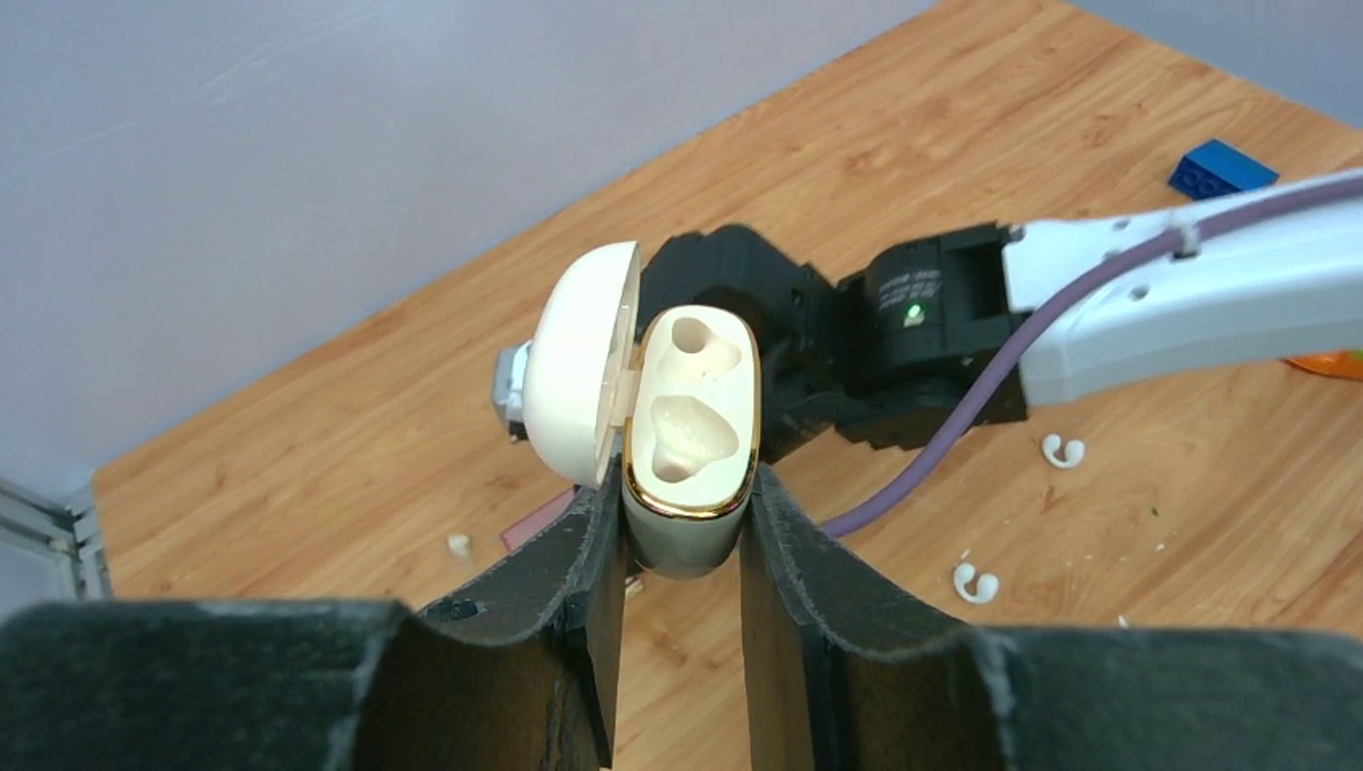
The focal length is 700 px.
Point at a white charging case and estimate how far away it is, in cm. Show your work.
Location: (669, 392)
Edges: (537, 330), (752, 485)
Size in the image = √((752 - 537)² + (485 - 330)²) = 265 px
Actual size ≈ 4.2 cm
Distance = focal length · actual size / size in the image = 700 · 4.2 / 265 = 11.1 cm
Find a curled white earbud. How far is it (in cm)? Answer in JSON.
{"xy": [1071, 461], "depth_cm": 49.0}
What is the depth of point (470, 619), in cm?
6.9
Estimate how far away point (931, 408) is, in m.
0.274
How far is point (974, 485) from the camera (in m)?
0.495
